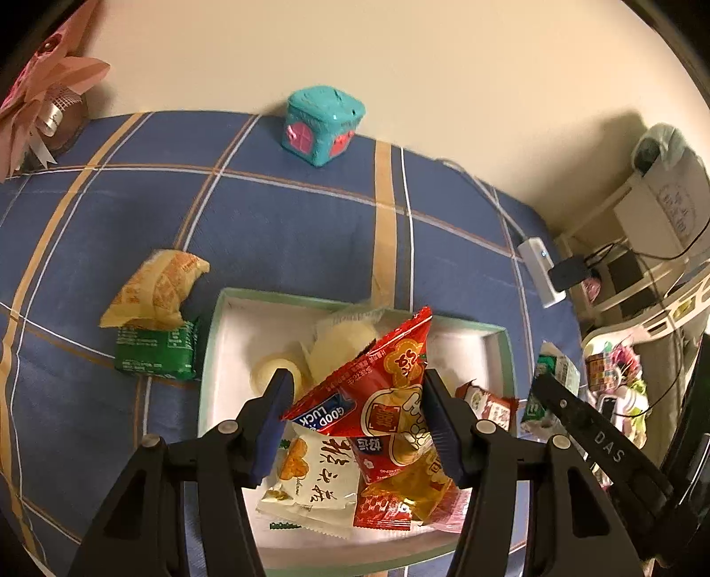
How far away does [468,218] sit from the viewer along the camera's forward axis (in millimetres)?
370

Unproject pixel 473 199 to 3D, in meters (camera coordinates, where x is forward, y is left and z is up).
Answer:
(0.399, -0.199, 0.176)

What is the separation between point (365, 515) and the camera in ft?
0.578

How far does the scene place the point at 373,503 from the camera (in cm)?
18.0

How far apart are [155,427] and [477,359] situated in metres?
0.323

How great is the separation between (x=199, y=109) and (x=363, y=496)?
54.3cm

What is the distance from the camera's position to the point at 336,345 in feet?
0.616

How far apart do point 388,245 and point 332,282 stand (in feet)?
0.272

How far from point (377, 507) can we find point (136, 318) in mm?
231

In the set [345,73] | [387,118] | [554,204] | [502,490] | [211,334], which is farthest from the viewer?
[554,204]

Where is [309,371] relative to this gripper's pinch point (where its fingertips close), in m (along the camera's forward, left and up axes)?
(0.070, 0.033, -0.015)

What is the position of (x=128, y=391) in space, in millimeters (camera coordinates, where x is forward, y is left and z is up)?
(160, 188, -72)

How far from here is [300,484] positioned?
0.147m

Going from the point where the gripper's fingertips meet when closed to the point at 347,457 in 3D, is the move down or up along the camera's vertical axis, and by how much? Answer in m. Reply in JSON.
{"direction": "down", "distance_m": 0.067}

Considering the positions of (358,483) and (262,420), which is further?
(358,483)

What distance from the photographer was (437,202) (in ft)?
1.177

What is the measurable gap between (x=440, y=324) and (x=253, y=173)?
26.7cm

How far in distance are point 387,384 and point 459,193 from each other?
0.390 meters

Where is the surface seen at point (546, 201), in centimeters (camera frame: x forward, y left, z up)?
(45.6, -42.2, 22.7)

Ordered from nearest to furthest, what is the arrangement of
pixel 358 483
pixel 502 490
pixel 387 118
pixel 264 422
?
pixel 502 490, pixel 264 422, pixel 358 483, pixel 387 118

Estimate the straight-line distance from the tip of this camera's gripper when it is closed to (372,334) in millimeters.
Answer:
67

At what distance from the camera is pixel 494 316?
314 mm

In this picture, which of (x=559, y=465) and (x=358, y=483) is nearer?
(x=559, y=465)

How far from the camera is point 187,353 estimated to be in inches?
6.83

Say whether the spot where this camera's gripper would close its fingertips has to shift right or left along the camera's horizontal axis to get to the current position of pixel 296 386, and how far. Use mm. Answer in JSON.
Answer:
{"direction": "left", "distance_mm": 40}

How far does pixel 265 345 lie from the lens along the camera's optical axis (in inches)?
8.46

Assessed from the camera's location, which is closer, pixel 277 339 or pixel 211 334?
pixel 211 334
